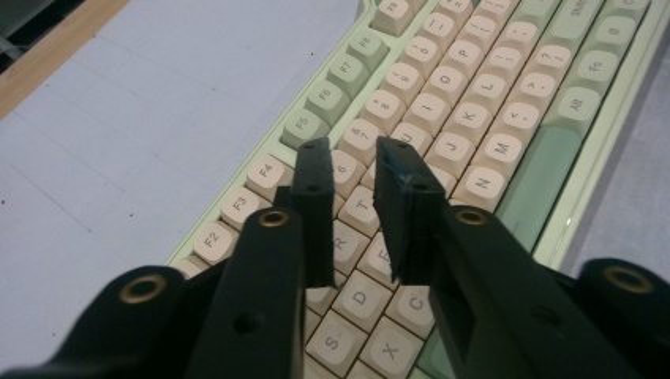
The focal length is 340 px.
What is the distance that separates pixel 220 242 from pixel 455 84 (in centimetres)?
13.0

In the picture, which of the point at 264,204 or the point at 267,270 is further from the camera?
the point at 264,204

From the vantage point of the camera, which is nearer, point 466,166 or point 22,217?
point 466,166

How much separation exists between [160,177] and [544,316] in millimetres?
217

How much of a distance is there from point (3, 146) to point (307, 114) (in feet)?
0.831

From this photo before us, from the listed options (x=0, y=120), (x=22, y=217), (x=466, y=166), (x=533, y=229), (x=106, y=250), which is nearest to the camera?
(x=533, y=229)

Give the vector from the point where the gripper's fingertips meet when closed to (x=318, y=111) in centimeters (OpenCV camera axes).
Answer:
(-1.3, -3.3, 5.9)

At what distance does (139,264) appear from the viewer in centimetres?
19.1

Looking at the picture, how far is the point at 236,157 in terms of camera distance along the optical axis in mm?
210

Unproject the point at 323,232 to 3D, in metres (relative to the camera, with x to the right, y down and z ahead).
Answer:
(-0.003, 0.010, 0.082)

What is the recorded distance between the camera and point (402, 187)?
8.4 centimetres

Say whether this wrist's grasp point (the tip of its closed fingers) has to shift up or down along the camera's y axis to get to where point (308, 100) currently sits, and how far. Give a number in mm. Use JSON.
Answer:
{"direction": "up", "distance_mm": 39}

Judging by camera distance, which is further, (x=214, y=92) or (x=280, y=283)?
(x=214, y=92)

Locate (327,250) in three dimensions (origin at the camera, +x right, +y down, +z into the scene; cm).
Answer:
(-0.2, 1.5, 8.3)

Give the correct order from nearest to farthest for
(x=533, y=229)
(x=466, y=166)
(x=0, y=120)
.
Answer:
(x=533, y=229) → (x=466, y=166) → (x=0, y=120)

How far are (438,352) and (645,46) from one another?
175mm

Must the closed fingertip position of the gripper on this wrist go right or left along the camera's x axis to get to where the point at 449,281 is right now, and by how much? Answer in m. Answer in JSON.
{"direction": "right", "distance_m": 0.021}

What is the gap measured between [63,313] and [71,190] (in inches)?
3.21

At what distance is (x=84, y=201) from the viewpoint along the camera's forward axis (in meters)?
0.218

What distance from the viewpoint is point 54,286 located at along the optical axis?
19.5 cm

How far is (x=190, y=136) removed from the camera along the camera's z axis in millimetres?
225

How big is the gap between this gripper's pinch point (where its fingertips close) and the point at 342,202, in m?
0.043

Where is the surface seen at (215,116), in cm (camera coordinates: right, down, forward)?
(-8.0, -4.9, 22.8)

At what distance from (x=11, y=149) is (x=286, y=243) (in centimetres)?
29.7

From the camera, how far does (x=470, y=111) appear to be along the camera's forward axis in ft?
0.513

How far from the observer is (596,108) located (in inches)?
5.91

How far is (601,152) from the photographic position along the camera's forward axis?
14.7 centimetres
